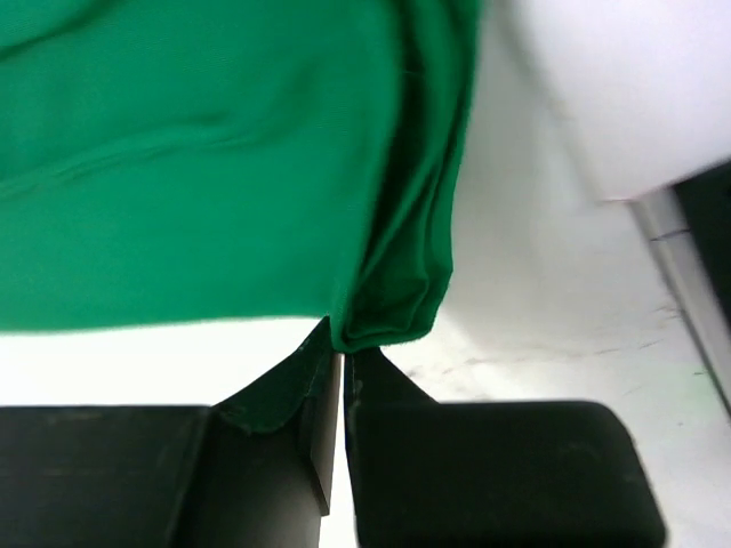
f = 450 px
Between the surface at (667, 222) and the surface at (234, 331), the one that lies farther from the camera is the surface at (234, 331).
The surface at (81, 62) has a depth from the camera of 16.4 cm.
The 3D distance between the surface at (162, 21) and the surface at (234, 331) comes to 14.7 cm.
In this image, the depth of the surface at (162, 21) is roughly 14.8 cm.
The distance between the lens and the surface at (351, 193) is 16.9 cm.
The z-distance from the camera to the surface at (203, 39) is 14.8 cm.
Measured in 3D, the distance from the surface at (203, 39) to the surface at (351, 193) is 7.2 cm.
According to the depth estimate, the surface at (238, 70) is 15.1 cm from the camera.
